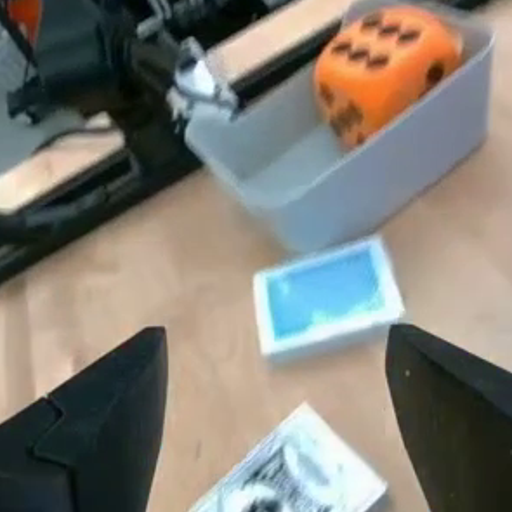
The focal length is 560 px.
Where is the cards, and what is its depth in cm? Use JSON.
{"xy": [325, 299], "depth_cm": 36.0}
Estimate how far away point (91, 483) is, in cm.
6.3
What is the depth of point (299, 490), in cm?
29.4
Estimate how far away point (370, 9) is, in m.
0.434
